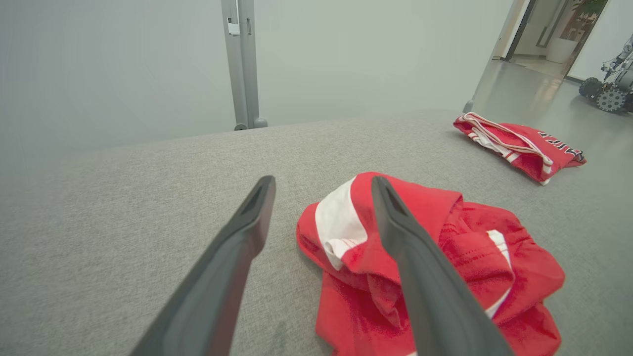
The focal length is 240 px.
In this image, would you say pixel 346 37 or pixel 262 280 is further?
pixel 346 37

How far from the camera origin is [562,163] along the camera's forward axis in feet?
1.218

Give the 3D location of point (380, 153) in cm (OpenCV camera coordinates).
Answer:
(9.4, -2.4, 35.6)

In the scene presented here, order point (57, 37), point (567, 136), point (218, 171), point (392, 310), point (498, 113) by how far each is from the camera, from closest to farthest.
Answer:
point (392, 310) < point (218, 171) < point (57, 37) < point (567, 136) < point (498, 113)

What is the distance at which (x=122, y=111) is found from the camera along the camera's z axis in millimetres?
561

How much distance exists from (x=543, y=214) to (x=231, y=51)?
0.674m

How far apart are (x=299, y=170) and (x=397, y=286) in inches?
7.77

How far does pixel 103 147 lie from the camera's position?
58.4cm

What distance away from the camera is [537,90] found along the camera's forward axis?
2602 millimetres

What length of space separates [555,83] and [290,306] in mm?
4262

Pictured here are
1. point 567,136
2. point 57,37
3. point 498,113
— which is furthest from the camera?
point 498,113

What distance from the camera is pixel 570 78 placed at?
3274 millimetres

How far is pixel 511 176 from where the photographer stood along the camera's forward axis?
34.7 centimetres

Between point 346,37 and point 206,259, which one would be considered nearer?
point 206,259

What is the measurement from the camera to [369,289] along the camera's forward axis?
0.492 feet

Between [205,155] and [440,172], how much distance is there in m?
0.321

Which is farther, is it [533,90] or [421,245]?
[533,90]

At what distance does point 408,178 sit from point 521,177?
0.617ft

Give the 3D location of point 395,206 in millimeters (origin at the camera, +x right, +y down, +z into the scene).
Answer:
(29, 14, 88)

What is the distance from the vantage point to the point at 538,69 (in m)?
3.634

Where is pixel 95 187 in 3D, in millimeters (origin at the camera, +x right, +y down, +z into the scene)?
(-241, 20, 254)

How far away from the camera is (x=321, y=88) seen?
75.4cm

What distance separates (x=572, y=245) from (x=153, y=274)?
42.1cm
